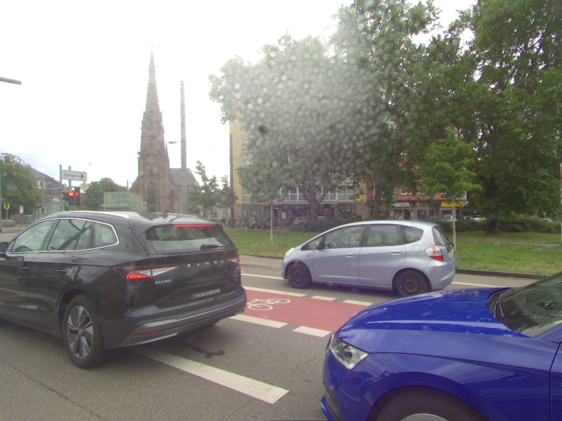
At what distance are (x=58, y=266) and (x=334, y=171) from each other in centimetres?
2433

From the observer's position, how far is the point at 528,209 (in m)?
22.0

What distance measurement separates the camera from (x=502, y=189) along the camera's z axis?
22938mm

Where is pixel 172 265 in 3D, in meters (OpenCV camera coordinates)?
(-1.09, 0.53, 3.57)

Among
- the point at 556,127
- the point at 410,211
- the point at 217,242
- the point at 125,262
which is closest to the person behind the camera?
the point at 125,262

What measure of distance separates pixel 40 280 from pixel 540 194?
25582 mm

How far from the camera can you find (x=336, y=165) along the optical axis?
2612 centimetres

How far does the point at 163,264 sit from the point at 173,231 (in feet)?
1.61

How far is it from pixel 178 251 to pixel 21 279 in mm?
2242

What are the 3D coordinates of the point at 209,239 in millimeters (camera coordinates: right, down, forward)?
(-934, 370, 4606)

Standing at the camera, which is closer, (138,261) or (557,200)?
(138,261)

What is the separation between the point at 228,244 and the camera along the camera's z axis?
4392 mm

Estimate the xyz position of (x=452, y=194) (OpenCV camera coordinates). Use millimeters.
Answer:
(6806, -595, 13311)

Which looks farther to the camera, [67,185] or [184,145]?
[67,185]

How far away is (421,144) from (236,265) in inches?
825

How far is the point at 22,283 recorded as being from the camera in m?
4.41

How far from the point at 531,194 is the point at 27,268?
26022 mm

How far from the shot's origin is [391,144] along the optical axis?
2460 cm

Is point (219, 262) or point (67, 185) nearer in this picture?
point (219, 262)

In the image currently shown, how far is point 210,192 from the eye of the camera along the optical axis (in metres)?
28.3

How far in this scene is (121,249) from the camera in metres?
3.64

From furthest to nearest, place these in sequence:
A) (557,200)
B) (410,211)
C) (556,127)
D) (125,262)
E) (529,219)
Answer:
(410,211) > (529,219) > (557,200) > (556,127) > (125,262)

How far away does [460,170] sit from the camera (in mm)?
13275
